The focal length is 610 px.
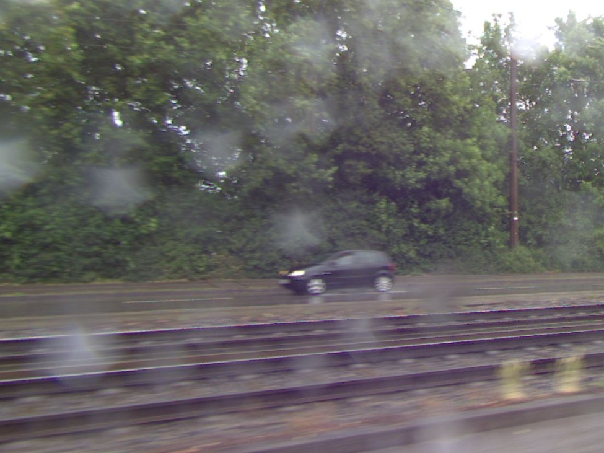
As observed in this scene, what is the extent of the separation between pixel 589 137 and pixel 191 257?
23778 mm

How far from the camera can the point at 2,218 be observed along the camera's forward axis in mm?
23056

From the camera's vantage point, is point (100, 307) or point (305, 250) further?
point (305, 250)

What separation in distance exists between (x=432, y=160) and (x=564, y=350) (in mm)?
21310

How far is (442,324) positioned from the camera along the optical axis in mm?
9654

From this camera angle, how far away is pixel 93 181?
2460 centimetres

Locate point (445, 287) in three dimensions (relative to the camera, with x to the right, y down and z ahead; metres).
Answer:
(6.99, 2.86, 29.18)

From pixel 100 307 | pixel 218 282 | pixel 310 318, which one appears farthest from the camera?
pixel 100 307

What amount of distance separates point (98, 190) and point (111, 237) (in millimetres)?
1720

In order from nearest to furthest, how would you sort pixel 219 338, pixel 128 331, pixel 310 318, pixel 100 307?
pixel 219 338
pixel 128 331
pixel 310 318
pixel 100 307

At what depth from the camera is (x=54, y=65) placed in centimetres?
2322

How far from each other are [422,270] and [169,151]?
12405 mm

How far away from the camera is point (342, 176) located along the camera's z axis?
91.7 ft

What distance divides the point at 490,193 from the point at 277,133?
35.2ft

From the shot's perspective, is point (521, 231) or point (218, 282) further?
point (521, 231)

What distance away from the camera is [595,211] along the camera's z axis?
33522 mm

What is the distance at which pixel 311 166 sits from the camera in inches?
1048

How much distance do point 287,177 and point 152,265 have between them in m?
6.52

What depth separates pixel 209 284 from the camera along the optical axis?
22.1 meters

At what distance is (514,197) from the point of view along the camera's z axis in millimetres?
34076

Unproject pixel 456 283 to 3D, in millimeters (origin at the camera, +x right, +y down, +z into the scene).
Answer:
(7640, 2741, 29482)

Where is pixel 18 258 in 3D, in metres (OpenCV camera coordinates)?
(-9.60, 1.07, 23.36)

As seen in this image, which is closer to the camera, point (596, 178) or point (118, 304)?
point (118, 304)
